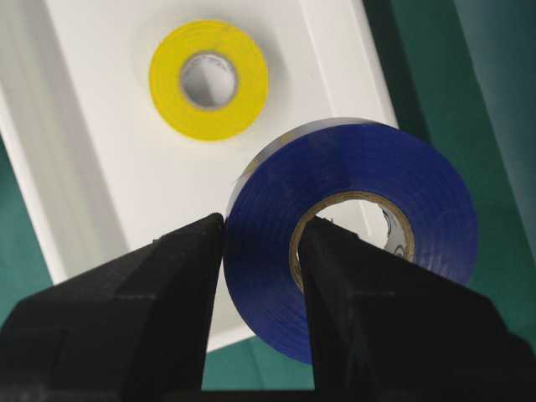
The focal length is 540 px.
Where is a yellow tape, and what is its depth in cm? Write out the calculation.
Pixel: (199, 37)
Opposite edges: (208, 20), (208, 140)
Apparent size = 140 − 20 = 120 px
Physical size ≈ 7.3 cm
Depth = focal length × physical size ÷ apparent size = 540 × 7.3 ÷ 120 = 32.9 cm
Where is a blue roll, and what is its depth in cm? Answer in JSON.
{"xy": [336, 159], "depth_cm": 14.2}
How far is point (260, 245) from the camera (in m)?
0.147
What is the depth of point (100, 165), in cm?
34.9
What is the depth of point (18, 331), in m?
0.079
